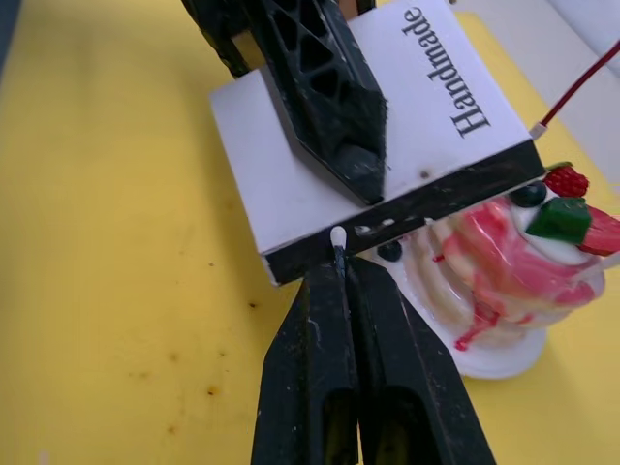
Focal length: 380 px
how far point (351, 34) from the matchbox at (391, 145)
around 37mm

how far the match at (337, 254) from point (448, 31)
around 79mm

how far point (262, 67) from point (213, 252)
around 97mm

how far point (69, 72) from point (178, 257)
around 147mm

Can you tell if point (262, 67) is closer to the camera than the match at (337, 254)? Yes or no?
no

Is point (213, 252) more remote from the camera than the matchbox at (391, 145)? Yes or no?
yes

